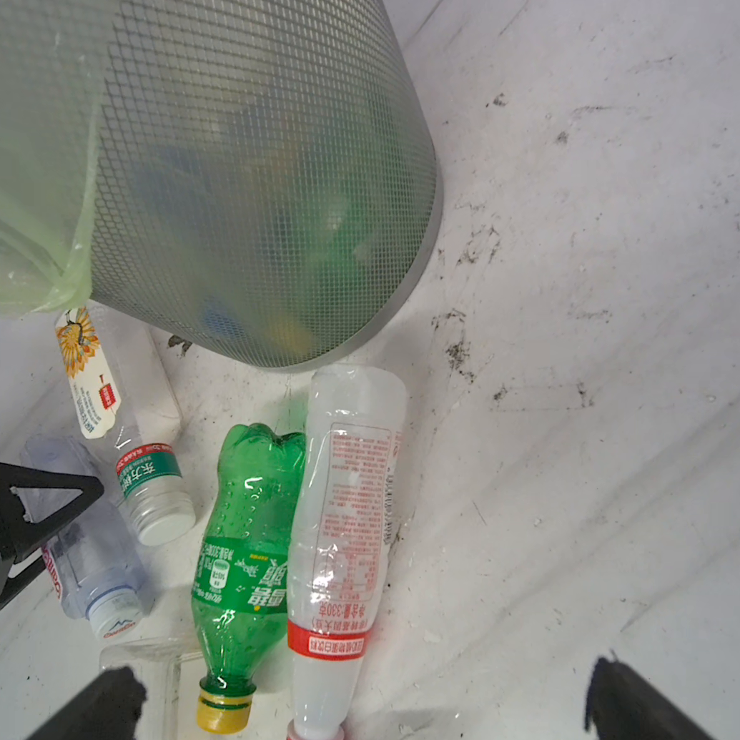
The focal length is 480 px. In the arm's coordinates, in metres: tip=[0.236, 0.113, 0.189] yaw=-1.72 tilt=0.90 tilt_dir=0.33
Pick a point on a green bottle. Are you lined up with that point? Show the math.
Green bottle: pixel (240, 573)
Spot straight below the gripper: (538, 626)
Gap right in the picture ≈ -0.145 m
Gap up in the picture ≈ 0.023 m
Picture right, in the arm's axes = (cos(yaw), sin(yaw)) = (cos(-1.72), sin(-1.72)) = (-0.149, -0.989)
Picture up, in the arm's axes = (-sin(yaw), cos(yaw)) = (0.989, -0.149)
Move = gap right * picture right + gap up * picture up = -0.145 * (-0.149, -0.989) + 0.023 * (0.989, -0.149) = (0.044, 0.140) m
Goal = tip + move = (0.236, 0.113) + (0.044, 0.140) = (0.280, 0.253) m
Length of the move = sqrt(0.044^2 + 0.140^2) = 0.147 m
Lined up (within 0.02 m)? 0.147 >= 0.02, so no
